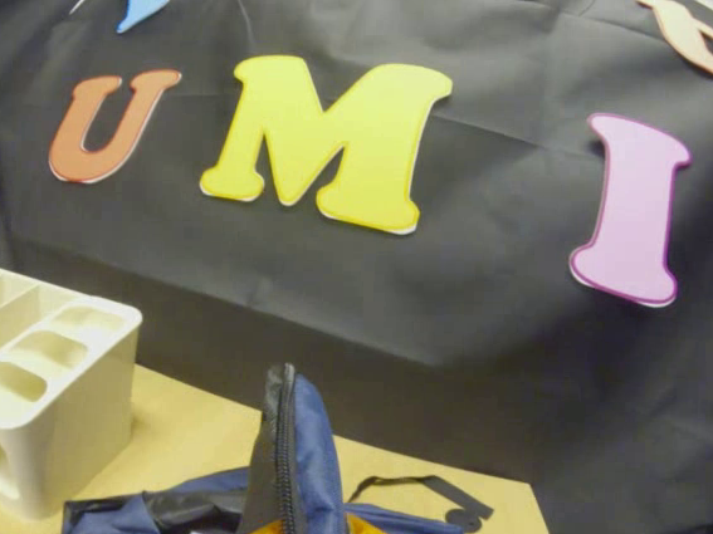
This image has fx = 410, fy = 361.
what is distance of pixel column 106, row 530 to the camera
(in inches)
Around 9.4 inches.
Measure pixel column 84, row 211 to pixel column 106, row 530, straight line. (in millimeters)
~687 millimeters
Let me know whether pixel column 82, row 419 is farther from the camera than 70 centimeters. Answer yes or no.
No
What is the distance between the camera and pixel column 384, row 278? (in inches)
22.1 inches or so.
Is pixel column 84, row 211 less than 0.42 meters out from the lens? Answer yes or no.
No
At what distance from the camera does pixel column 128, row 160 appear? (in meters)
Somewhere near 0.686 meters.
